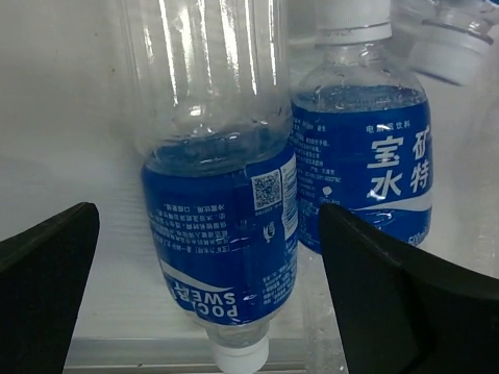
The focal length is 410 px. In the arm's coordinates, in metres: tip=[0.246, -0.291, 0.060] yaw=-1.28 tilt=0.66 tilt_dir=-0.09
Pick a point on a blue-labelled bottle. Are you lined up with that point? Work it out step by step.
Blue-labelled bottle: pixel (211, 161)
Going straight down, the gripper lands at: (206, 211)
Offset right in the picture ≈ 0.002 m
Offset up in the picture ≈ 0.018 m
Picture right, in the arm's axes = (cos(yaw), sin(yaw)) = (cos(-1.28), sin(-1.28)) = (0.287, -0.958)
Picture up, in the arm's axes = (-sin(yaw), cos(yaw)) = (0.958, 0.287)
Move = offset right · picture right + offset up · picture up = 0.002 · (0.287, -0.958) + 0.018 · (0.958, 0.287) = (0.018, 0.003) m
Target = tip + move = (0.246, -0.291) + (0.018, 0.003) = (0.264, -0.288) m
Length of the move = √(0.018² + 0.003²) = 0.018 m
Lined up (within 0.02 m)? 0.018 < 0.02, so yes
